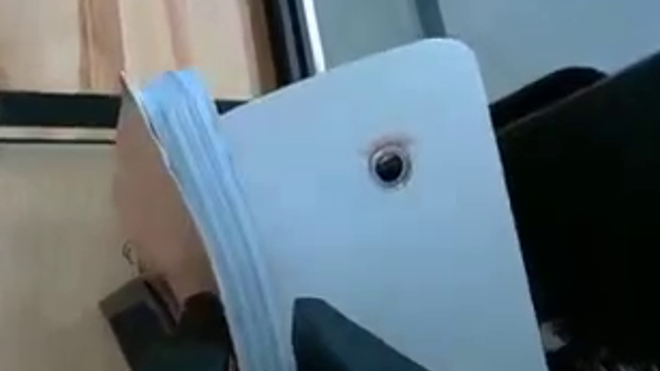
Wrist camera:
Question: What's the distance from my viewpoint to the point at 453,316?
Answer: 12 centimeters, roughly.

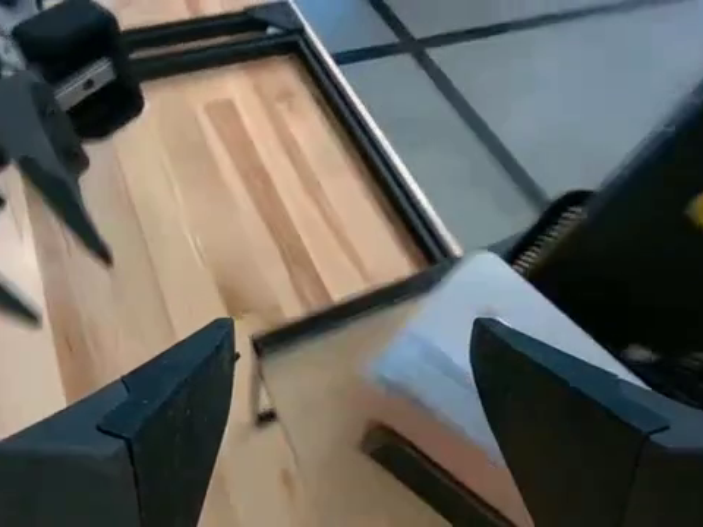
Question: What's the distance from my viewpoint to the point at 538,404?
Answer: 8 centimeters, roughly.

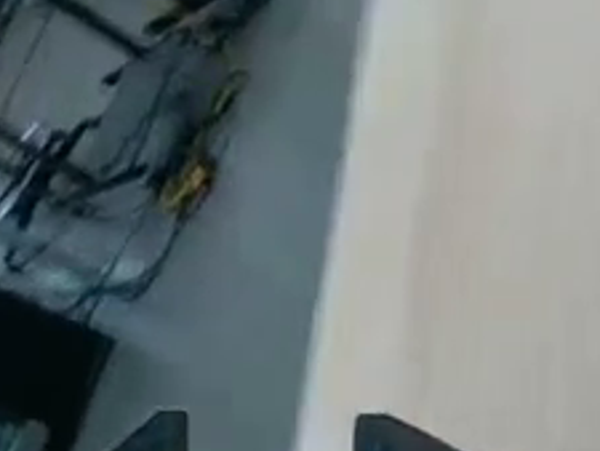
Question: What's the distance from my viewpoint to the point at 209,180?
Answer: 239 centimeters, roughly.

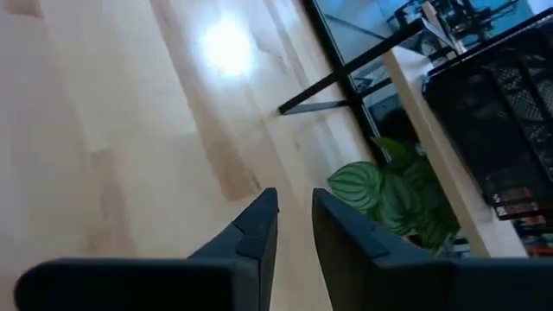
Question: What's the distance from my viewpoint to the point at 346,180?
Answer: 33 centimeters, roughly.

